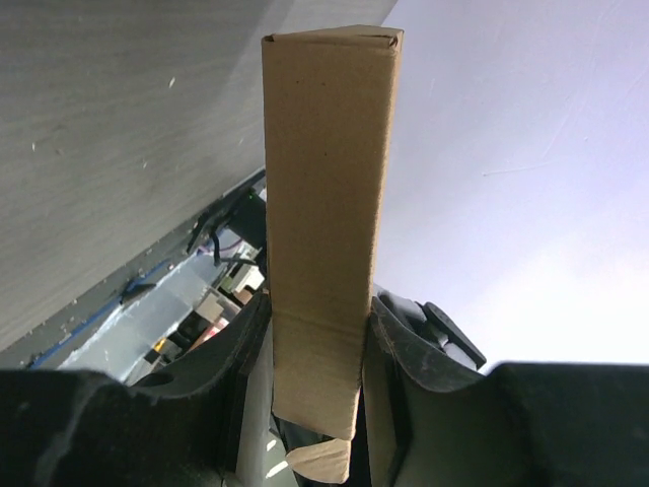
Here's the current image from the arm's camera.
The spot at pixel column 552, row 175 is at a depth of 69 centimetres.
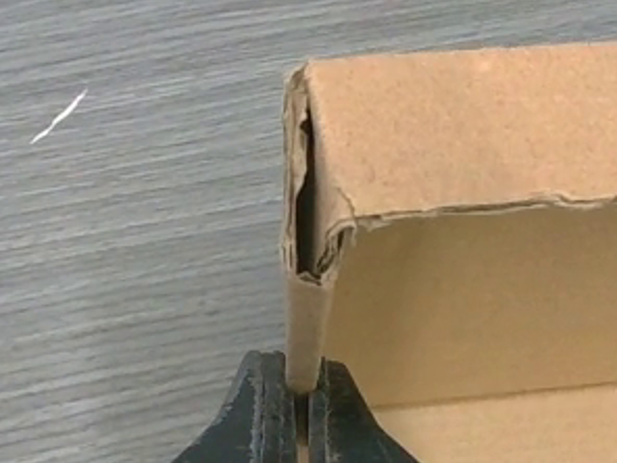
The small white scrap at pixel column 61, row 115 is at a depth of 27 centimetres.
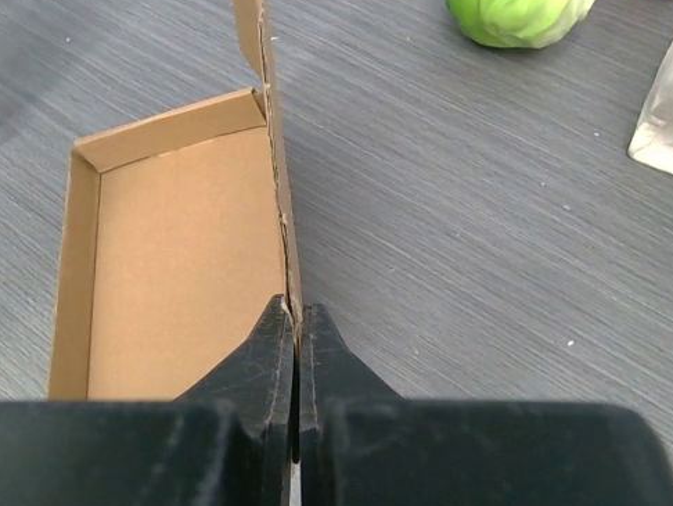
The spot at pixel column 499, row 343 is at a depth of 33 centimetres.
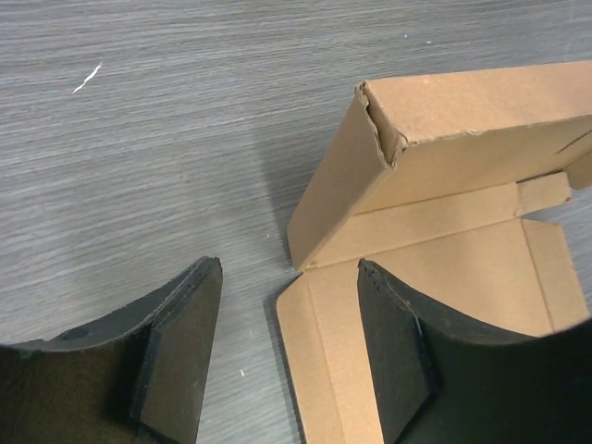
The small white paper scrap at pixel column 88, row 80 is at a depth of 22 centimetres.
